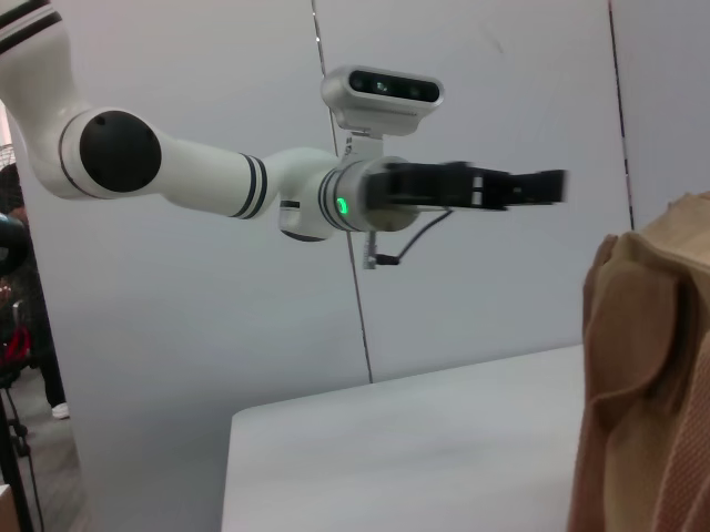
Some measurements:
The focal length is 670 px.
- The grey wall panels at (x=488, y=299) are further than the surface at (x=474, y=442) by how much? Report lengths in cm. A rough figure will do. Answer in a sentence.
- The grey wall panels at (x=488, y=299) are farther by 26 centimetres.
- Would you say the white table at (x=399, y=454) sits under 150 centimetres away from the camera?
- yep
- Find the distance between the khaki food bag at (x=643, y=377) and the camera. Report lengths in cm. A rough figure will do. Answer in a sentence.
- That's 30 centimetres.
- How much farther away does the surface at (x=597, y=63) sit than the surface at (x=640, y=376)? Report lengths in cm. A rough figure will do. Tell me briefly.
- Roughly 62 centimetres.
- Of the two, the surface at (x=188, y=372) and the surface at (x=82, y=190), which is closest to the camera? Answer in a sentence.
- The surface at (x=82, y=190) is closer.
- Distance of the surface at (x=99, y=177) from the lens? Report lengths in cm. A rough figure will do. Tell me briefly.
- 48 centimetres.
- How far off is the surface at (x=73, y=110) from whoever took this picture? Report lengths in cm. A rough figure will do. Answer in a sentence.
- I'd estimate 48 centimetres.
